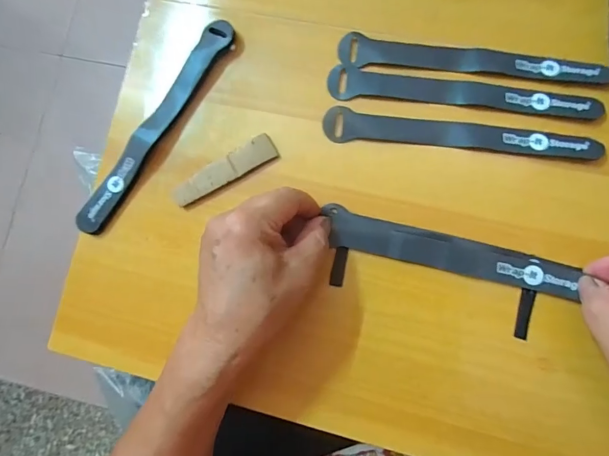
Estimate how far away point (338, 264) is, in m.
0.29
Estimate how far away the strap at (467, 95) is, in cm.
29.9
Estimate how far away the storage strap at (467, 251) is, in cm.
28.7
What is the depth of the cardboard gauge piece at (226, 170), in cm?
31.2
